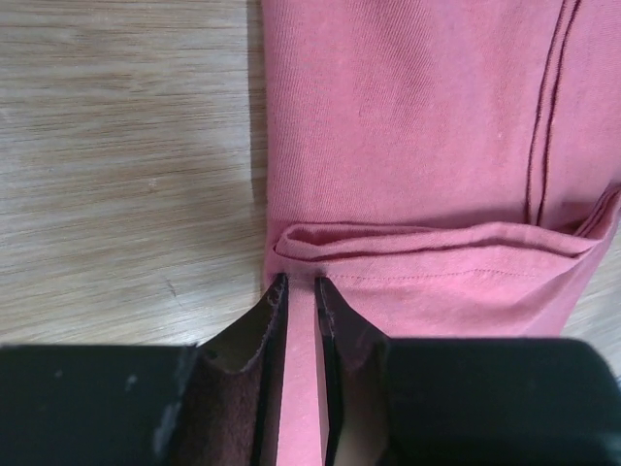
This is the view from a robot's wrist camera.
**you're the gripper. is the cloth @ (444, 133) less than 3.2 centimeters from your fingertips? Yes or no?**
No.

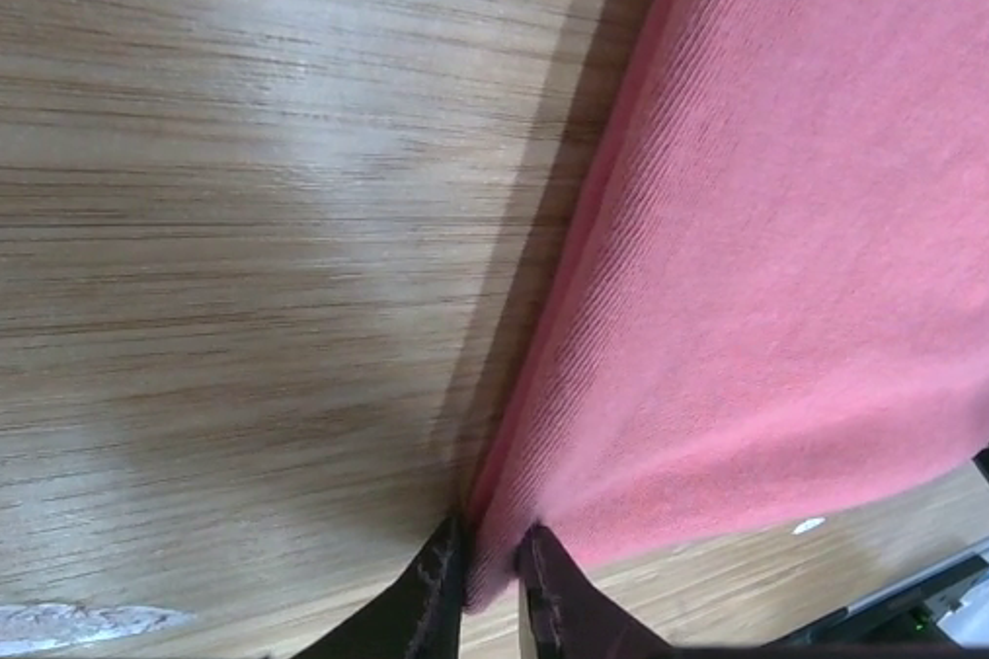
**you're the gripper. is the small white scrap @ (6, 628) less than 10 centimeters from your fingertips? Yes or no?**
Yes.

